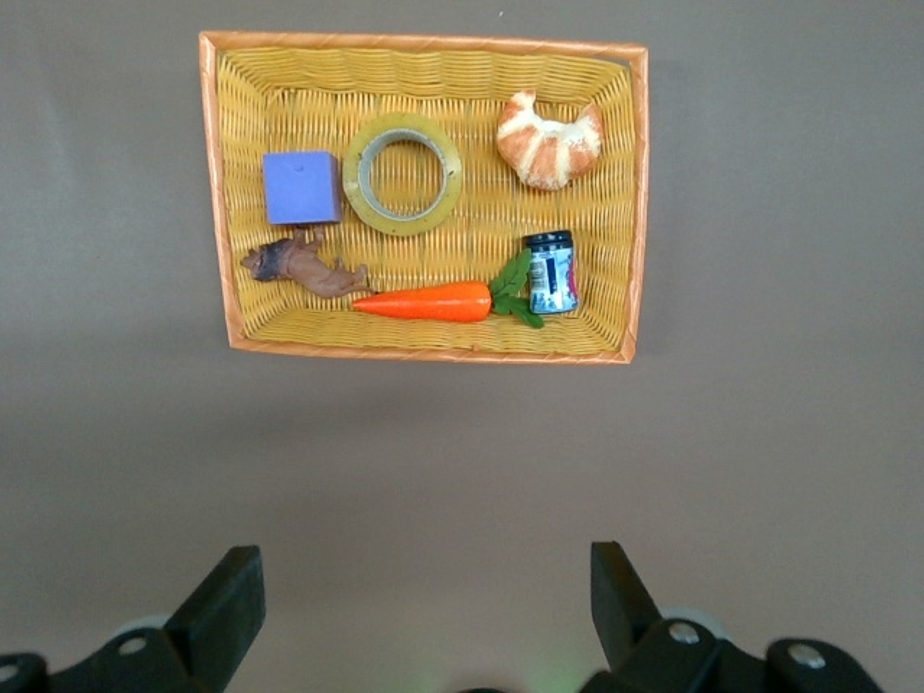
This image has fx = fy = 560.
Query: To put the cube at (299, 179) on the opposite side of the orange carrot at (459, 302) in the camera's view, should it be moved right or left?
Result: Right
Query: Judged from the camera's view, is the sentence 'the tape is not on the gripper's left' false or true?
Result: False
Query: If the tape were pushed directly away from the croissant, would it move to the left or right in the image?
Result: Left
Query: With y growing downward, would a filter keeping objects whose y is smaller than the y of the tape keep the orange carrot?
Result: No
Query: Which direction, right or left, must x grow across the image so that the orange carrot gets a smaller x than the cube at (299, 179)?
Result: Left
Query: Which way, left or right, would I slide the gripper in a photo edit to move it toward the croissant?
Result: Right
